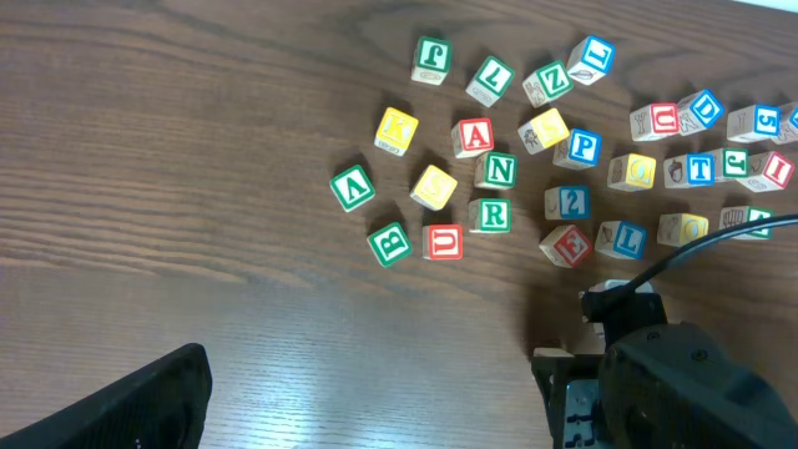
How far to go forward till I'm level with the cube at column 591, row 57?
approximately 0.349 meters
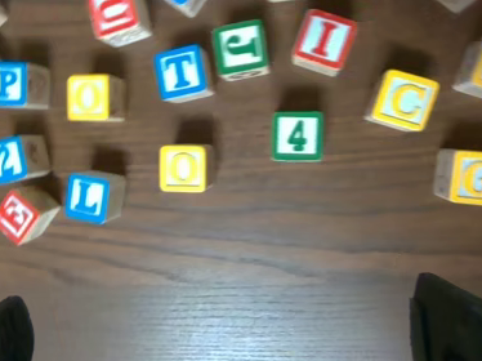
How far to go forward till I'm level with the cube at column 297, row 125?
approximately 0.172 meters
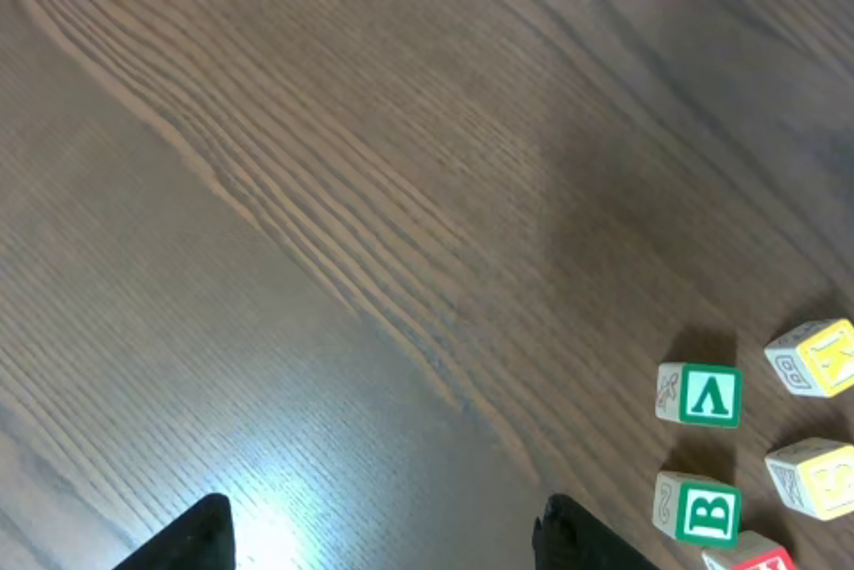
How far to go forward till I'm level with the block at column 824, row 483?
approximately 0.152 meters
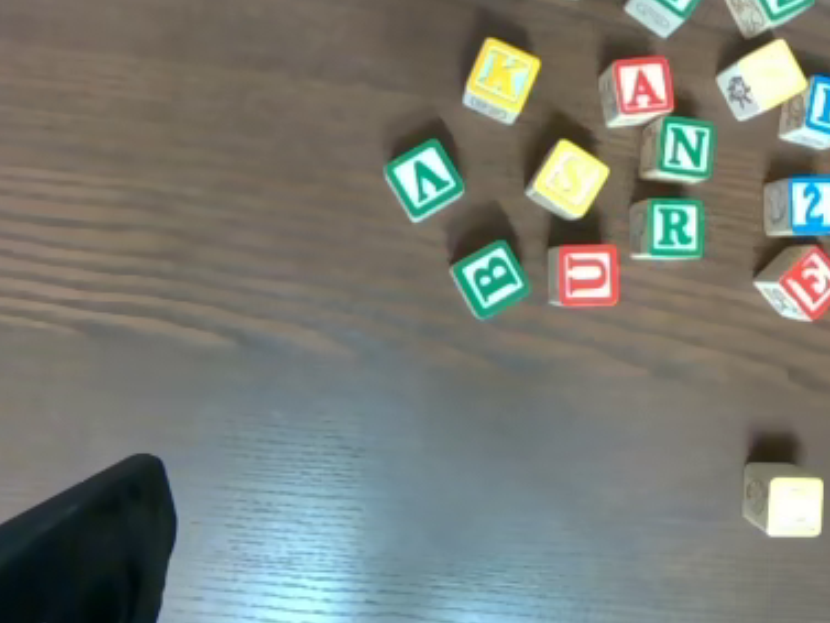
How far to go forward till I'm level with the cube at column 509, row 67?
approximately 0.291 meters
